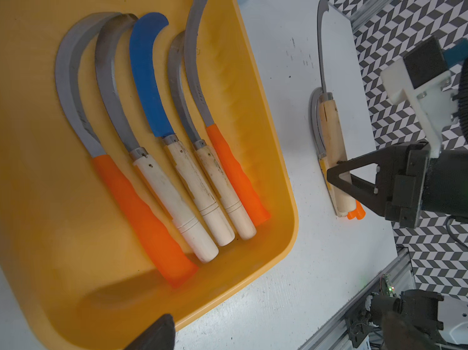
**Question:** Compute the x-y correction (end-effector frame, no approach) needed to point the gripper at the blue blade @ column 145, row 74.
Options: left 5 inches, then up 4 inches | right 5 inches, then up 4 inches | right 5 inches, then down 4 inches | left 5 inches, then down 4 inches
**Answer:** left 5 inches, then up 4 inches

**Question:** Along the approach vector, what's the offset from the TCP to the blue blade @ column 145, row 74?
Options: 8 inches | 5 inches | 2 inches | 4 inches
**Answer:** 8 inches

